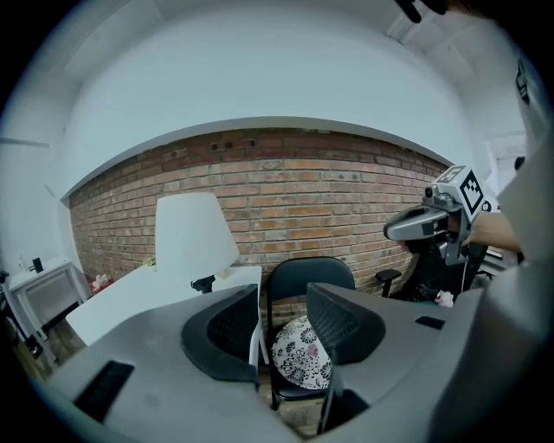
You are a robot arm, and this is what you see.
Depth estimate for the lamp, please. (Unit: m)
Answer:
0.237 meters.
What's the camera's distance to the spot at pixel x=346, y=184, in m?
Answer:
0.637 meters.
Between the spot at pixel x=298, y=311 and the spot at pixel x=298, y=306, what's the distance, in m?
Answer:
0.039 meters.
